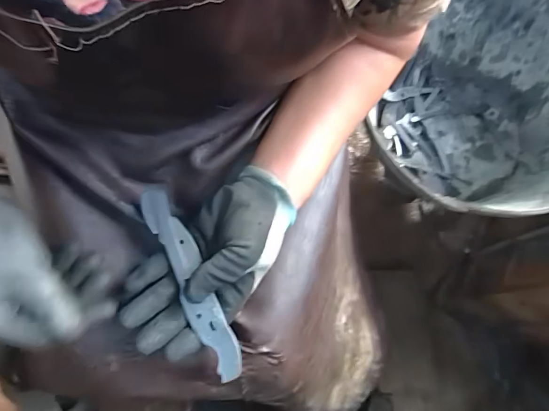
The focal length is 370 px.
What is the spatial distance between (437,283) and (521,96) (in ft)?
1.37

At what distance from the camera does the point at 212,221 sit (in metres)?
0.33

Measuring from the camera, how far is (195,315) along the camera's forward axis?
1.016ft

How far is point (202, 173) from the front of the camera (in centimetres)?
36.8

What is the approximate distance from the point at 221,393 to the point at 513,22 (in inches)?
31.10

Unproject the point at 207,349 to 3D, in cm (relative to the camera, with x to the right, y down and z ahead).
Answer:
(-5.9, 12.7, 32.5)

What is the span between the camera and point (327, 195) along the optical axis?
0.39m

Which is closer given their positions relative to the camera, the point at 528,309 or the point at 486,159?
the point at 528,309

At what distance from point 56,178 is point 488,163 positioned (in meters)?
0.75

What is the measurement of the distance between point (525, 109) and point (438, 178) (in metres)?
0.24

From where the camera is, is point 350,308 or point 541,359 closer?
point 350,308

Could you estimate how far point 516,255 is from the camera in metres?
0.65

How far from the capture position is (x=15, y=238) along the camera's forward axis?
0.26 m

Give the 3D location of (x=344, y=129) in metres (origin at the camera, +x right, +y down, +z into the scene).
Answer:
(0.067, -0.073, 0.354)

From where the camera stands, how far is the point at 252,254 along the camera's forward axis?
0.30m

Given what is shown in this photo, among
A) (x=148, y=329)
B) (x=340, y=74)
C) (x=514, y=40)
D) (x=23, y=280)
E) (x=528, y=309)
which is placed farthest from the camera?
(x=514, y=40)

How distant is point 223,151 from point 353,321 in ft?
0.97

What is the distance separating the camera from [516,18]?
67.7 cm

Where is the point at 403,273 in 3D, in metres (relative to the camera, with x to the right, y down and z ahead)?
(0.298, 0.157, 0.847)

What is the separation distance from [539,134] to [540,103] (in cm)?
5.9

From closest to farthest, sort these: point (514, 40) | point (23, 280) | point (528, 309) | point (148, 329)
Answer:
point (23, 280) → point (148, 329) → point (528, 309) → point (514, 40)

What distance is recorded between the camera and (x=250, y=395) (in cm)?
34.7

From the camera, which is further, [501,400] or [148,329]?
[501,400]
